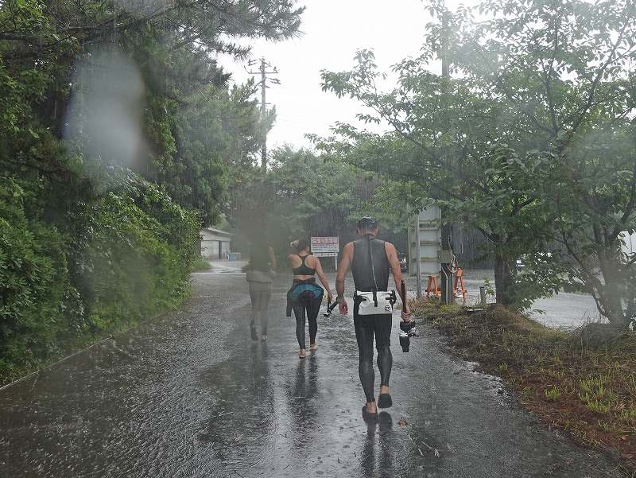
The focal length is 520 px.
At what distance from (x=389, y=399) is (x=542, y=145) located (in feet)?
13.6

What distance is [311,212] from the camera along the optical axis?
31.4 meters

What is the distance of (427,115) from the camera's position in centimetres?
842

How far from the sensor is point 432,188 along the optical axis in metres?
9.39

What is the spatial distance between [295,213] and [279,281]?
8.43 meters

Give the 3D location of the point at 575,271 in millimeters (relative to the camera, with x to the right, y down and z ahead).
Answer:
(3225, 409, 6547)

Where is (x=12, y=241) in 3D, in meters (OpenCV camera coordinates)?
(-3.14, 0.02, 5.37)

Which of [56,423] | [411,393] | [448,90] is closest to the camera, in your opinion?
[56,423]

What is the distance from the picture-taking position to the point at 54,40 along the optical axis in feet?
18.5

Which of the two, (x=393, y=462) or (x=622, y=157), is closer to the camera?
(x=393, y=462)

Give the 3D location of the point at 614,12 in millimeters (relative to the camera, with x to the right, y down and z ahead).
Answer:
(3443, -2627, 6055)

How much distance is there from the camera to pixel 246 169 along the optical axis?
29328 millimetres

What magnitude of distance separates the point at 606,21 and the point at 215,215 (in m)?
16.3

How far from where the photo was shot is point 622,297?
6180mm

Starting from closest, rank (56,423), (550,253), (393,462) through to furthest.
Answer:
(393,462), (56,423), (550,253)

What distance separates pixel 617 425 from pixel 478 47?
5.20 meters

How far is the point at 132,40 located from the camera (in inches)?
264

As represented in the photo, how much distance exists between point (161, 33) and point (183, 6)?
4.27 feet

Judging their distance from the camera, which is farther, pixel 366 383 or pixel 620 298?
pixel 620 298

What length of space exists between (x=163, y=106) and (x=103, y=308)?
12.4 ft

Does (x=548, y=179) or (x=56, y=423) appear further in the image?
(x=548, y=179)

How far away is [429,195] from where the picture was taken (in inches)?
373

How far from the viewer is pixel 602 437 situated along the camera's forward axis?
3.96m
